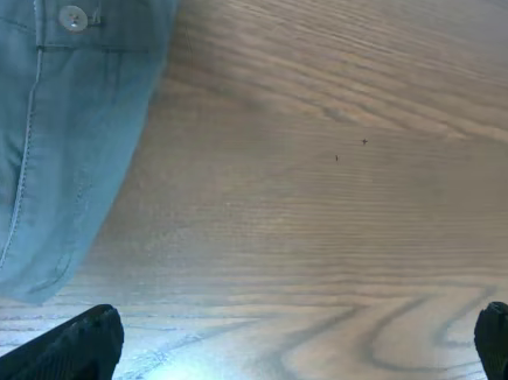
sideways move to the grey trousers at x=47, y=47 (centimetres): left by 14.2
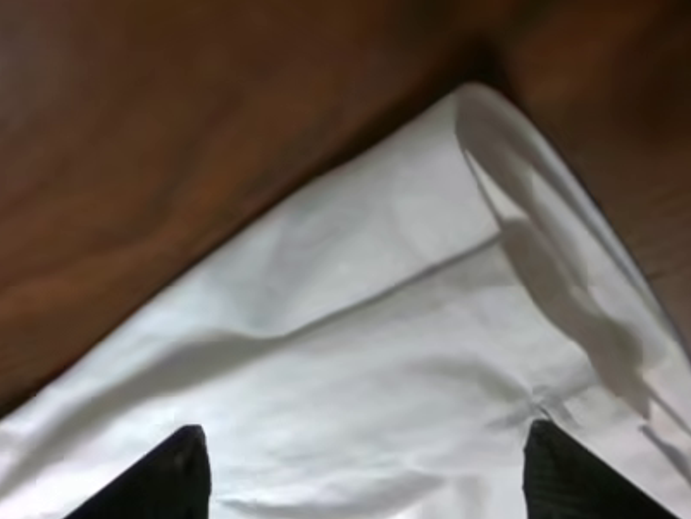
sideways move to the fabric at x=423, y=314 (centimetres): right by 1.7
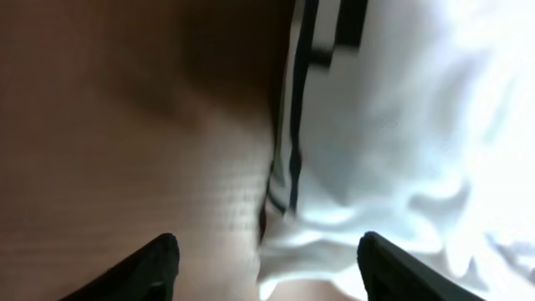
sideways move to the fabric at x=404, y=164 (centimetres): right by 7.6
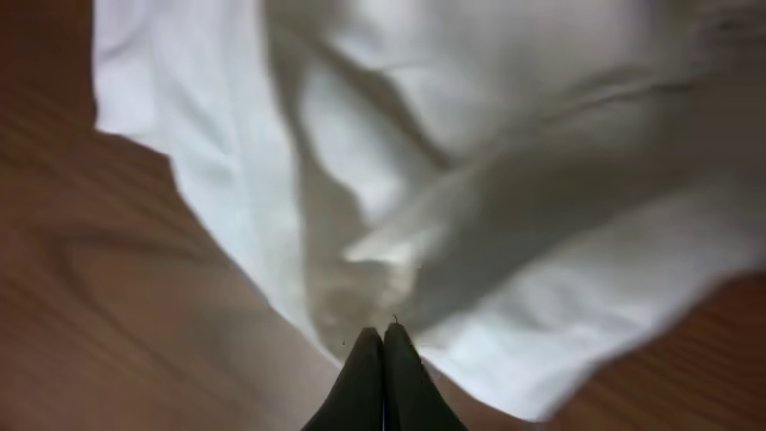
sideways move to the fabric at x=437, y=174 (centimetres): right by 2.1
